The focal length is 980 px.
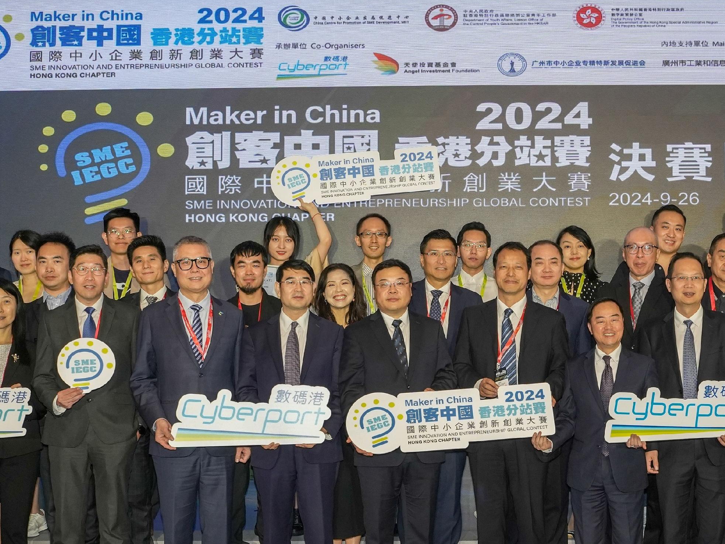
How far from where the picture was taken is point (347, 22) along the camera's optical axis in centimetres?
595

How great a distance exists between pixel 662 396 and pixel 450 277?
113 cm

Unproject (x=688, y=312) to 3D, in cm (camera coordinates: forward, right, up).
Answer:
(415, 142, -18)

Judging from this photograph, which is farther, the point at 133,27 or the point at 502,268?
the point at 133,27

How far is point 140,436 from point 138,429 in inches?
7.6

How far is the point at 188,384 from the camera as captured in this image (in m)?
4.31

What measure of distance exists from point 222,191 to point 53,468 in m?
2.09

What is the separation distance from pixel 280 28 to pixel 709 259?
2.92 meters

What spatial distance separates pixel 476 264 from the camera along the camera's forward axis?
16.4ft

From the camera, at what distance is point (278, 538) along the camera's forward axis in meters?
4.34

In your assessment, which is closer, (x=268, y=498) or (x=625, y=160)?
(x=268, y=498)

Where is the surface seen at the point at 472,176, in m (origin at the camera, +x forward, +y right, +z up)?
(5.82, 0.66, 0.57)

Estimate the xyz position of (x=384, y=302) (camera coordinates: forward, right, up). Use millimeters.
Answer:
(4262, 101, -134)

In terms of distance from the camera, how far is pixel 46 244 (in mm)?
4590

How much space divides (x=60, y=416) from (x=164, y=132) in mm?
2179

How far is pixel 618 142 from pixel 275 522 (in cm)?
299

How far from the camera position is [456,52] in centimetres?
586

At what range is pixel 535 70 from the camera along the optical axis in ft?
19.0

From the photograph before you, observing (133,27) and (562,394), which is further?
(133,27)

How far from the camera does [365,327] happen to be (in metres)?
4.32

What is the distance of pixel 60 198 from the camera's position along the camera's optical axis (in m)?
6.09
